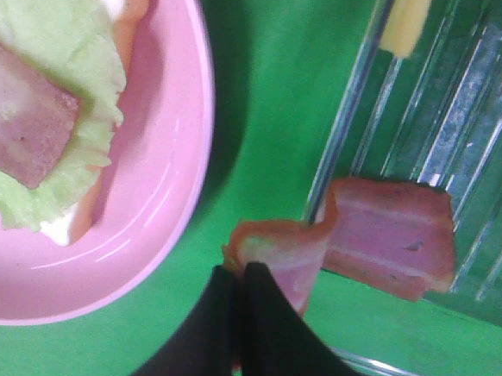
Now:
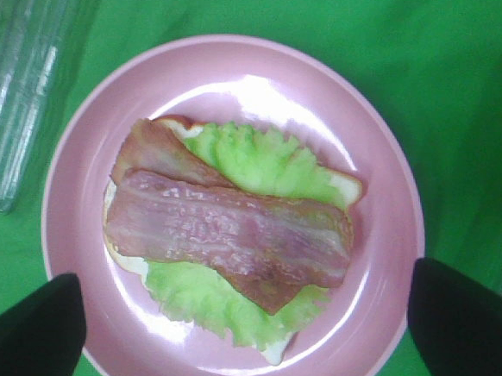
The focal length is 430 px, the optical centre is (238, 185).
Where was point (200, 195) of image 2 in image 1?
out of view
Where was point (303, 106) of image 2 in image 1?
out of view
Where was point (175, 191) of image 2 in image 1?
out of view
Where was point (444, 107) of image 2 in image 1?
out of view
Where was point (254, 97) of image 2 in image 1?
out of view
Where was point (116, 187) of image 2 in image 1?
out of view
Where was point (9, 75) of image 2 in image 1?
out of view
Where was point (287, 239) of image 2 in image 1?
[29, 83]
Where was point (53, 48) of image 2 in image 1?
out of view
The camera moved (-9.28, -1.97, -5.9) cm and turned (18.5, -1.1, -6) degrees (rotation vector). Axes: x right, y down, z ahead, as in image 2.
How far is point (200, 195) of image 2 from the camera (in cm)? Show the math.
Same point in image 1: out of view, so can't triangulate
Depth ≈ 22.3 cm
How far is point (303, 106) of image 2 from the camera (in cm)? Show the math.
Same point in image 1: out of view, so can't triangulate
Depth ≈ 23.2 cm
